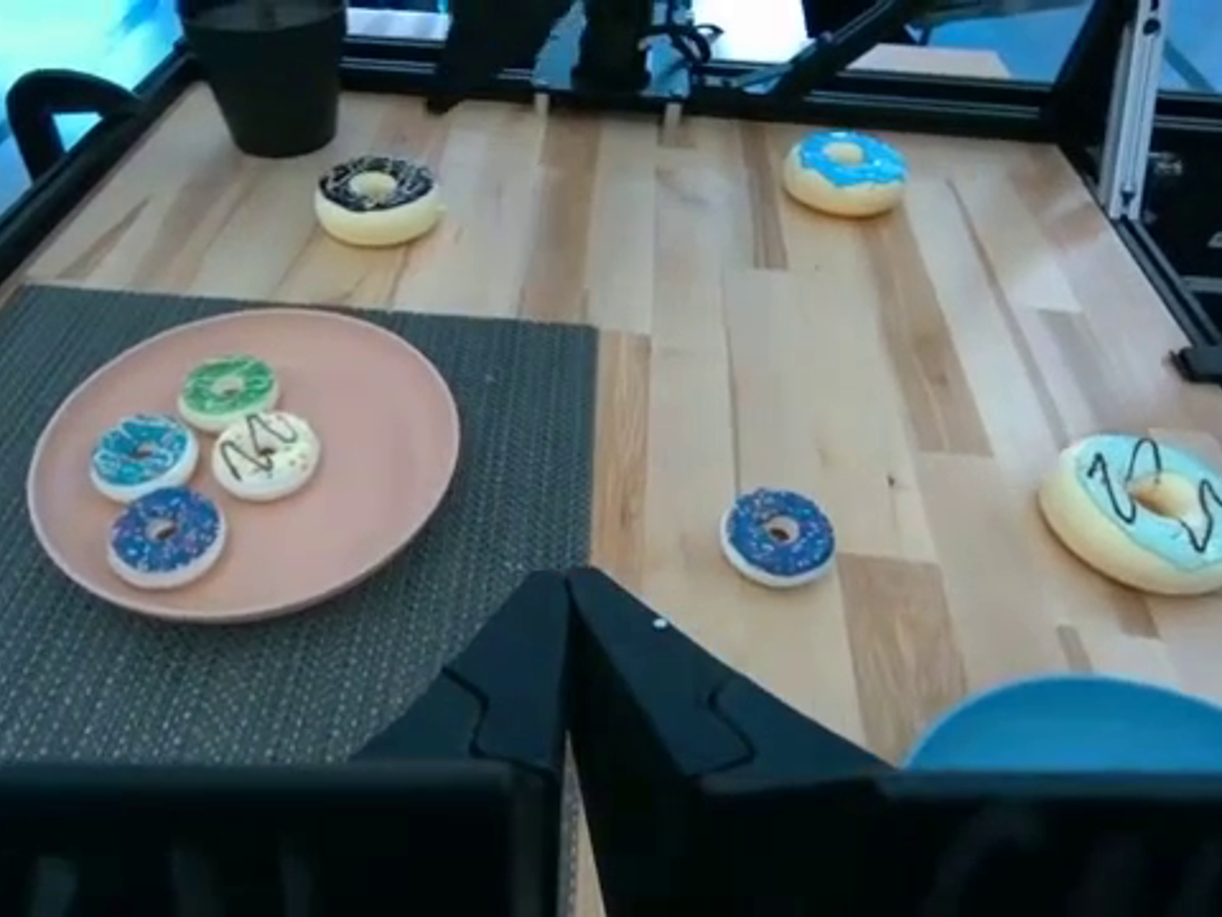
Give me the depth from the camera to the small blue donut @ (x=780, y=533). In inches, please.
About 14.6 in

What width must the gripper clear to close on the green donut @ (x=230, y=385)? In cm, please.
About 4.9 cm

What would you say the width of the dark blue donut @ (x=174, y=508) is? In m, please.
About 0.043 m

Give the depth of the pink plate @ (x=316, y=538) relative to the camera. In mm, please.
About 370 mm

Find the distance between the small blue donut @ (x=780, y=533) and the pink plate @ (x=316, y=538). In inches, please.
About 8.2 in

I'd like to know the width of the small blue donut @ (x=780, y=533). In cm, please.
About 4.8 cm

